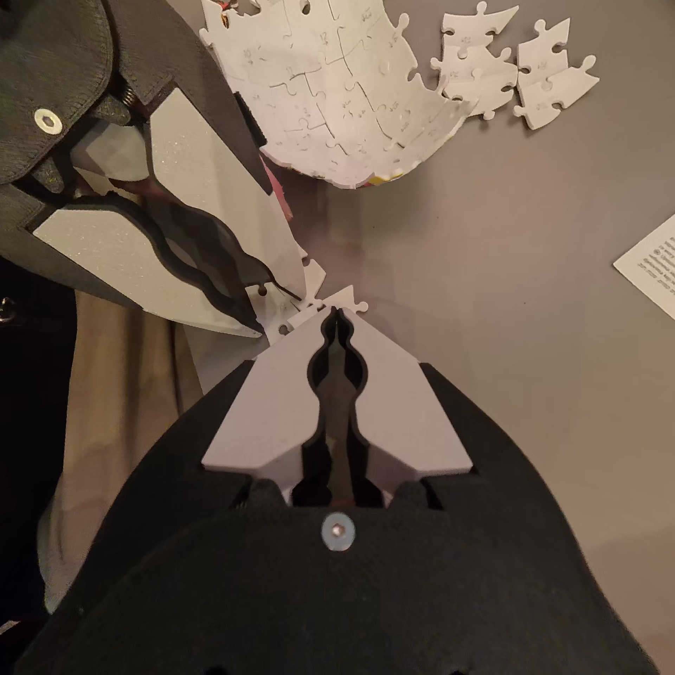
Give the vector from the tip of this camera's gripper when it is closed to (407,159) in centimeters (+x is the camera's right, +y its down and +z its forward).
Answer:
(3.4, -7.2, -1.6)

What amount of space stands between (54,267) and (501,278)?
19.3cm

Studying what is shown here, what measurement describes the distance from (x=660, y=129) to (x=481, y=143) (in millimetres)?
85

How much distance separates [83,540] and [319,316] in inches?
7.45

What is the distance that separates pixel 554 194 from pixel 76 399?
29.4 centimetres

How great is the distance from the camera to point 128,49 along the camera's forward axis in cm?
8.1

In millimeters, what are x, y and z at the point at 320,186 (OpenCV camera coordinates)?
(-10, -91, 171)

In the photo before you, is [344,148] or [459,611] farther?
[344,148]

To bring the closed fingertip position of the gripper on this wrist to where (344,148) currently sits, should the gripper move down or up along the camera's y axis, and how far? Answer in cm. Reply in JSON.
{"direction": "up", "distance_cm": 9.7}

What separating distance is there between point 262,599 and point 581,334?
166 mm

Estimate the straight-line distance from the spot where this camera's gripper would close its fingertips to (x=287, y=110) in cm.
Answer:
12.2

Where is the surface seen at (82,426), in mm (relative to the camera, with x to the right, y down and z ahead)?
(-152, 53, 169)

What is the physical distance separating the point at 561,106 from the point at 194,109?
187mm

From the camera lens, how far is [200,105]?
0.301ft

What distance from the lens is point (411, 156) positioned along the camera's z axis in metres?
0.137

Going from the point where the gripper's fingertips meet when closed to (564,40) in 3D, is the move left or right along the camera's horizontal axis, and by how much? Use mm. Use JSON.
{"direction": "right", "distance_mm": 124}

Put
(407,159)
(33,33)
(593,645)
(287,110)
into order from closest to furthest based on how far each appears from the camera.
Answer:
(593,645)
(33,33)
(407,159)
(287,110)

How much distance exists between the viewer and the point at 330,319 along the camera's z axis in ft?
0.401

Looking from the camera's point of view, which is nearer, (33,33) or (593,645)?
(593,645)

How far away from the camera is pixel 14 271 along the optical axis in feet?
0.512

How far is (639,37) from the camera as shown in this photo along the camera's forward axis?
15.3 centimetres

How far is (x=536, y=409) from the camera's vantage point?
0.446ft

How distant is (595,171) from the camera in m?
0.147

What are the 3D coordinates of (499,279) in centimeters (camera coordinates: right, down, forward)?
(8.4, -3.0, 14.7)

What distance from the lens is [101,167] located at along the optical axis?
10.6cm

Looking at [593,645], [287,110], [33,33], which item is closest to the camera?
[593,645]

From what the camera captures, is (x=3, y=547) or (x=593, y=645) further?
(x=3, y=547)
